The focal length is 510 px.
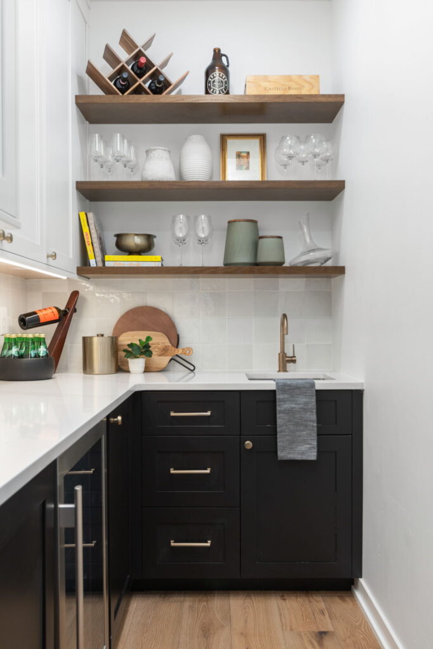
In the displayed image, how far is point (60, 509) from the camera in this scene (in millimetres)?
1055

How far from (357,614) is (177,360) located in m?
1.37

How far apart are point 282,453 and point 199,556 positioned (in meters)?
0.56

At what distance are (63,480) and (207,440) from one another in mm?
1103

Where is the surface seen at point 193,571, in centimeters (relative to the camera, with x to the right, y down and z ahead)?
(-10, 103, 212)

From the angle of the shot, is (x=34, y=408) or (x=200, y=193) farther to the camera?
(x=200, y=193)

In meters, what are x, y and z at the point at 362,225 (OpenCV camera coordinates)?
(0.61, -0.42, 2.15)

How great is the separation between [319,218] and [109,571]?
1988mm

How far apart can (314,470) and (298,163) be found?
1.57 metres

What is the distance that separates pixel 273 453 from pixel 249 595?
0.60m

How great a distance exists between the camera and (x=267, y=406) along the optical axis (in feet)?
7.04

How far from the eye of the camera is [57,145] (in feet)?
6.97

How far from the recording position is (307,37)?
108 inches

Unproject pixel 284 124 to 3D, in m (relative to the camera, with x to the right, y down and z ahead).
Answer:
(0.37, -1.07, 2.74)

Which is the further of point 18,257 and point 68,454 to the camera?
point 18,257

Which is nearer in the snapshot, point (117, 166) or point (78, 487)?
point (78, 487)

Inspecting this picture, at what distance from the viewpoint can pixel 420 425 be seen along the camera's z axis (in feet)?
4.87

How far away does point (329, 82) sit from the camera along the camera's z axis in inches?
108

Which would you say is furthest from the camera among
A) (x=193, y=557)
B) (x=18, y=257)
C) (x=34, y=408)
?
(x=193, y=557)

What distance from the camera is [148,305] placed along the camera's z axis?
2725mm

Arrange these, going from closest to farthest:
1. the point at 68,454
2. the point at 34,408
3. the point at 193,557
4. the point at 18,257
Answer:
the point at 68,454
the point at 34,408
the point at 18,257
the point at 193,557

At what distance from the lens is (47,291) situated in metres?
2.68

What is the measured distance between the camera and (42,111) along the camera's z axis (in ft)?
6.29
